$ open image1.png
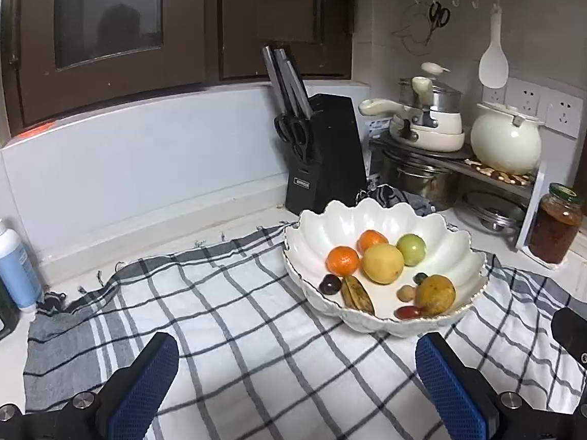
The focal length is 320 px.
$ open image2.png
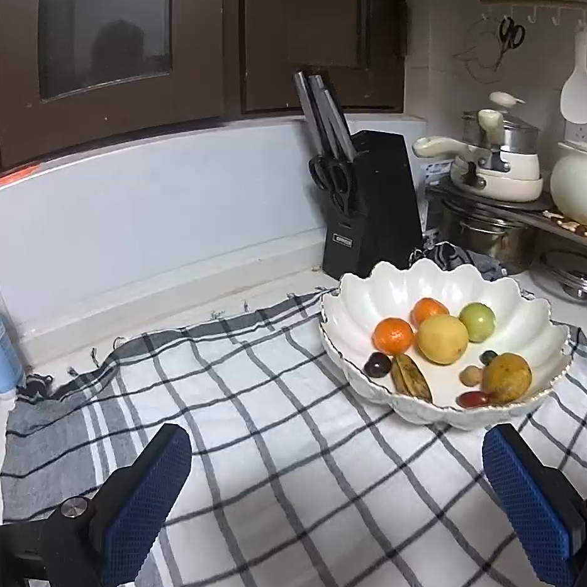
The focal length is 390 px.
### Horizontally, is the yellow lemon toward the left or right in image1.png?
right

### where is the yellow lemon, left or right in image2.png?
right

